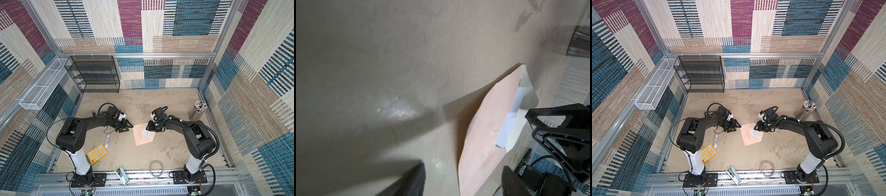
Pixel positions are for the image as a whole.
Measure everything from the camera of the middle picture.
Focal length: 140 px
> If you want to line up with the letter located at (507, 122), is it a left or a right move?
Right for the letter located at (507, 122).
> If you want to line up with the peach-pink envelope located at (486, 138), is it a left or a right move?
Right for the peach-pink envelope located at (486, 138).
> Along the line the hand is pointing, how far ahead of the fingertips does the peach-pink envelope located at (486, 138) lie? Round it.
Close to 6cm.
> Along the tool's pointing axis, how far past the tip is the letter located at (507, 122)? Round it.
Something like 10cm.
